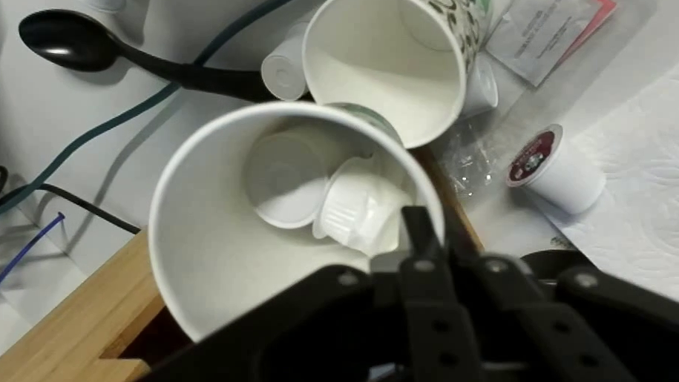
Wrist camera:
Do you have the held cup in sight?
yes
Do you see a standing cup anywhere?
yes
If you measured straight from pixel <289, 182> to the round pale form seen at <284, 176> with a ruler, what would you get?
0.3 cm
